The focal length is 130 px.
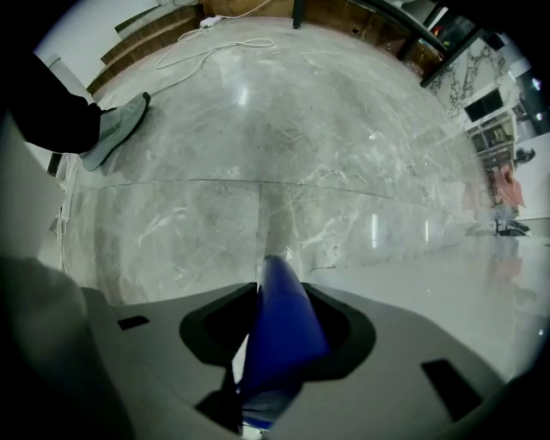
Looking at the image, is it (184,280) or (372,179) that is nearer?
(184,280)

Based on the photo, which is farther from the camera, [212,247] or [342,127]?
[342,127]

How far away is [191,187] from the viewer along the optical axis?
0.671ft

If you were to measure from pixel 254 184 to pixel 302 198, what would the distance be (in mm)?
86

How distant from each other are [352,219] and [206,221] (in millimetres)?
267

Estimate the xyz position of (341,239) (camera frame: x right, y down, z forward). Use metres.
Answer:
(0.120, 0.037, 0.226)

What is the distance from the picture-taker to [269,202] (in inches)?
8.57

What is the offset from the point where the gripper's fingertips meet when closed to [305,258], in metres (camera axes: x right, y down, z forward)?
(0.057, 0.015, 0.112)

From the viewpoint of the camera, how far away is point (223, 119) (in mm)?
216

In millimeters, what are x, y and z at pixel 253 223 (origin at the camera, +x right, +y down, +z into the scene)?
(-40, 7, 213)

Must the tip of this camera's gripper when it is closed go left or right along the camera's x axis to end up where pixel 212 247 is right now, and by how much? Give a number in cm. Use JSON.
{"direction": "left", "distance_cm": 10.2}

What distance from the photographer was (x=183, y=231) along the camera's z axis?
201mm

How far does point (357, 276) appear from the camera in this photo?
222 millimetres

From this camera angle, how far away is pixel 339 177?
23.1 centimetres

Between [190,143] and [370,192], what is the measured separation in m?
0.380

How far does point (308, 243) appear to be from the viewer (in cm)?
22.0

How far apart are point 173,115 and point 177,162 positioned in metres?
0.143

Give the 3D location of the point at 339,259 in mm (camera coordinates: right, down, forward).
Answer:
(117, 74, 223)

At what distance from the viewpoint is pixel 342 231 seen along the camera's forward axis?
226 millimetres

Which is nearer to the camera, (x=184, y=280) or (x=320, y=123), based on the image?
(x=184, y=280)

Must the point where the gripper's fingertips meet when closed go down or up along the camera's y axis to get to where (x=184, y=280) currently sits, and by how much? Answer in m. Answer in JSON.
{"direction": "down", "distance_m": 0.059}

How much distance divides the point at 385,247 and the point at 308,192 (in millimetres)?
210

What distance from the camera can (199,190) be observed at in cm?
20.8

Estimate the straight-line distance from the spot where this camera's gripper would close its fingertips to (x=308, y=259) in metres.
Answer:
0.130

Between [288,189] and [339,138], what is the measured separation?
16.8cm
